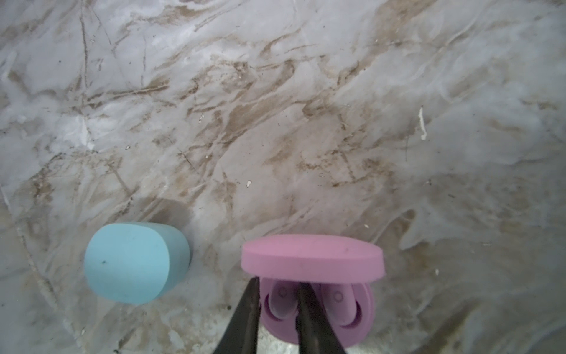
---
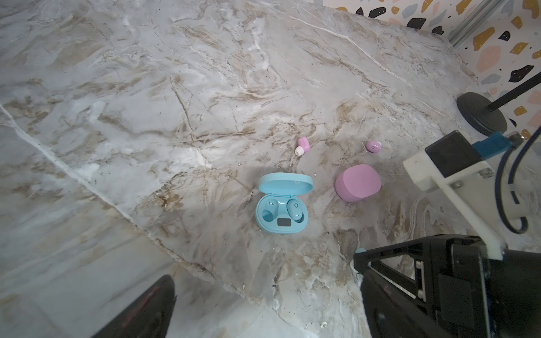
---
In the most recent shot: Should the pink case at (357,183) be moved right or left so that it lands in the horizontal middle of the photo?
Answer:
left
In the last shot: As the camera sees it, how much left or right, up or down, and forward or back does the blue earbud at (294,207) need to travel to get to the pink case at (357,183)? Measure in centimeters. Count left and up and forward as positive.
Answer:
(-8.5, +2.3, +3.2)
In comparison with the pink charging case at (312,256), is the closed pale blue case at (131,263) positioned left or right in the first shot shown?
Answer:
left
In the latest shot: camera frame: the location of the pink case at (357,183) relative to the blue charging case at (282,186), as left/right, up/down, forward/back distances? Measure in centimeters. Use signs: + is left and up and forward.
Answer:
(-9.7, +0.2, +2.9)
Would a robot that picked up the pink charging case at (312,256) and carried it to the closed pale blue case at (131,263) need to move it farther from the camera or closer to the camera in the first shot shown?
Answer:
farther
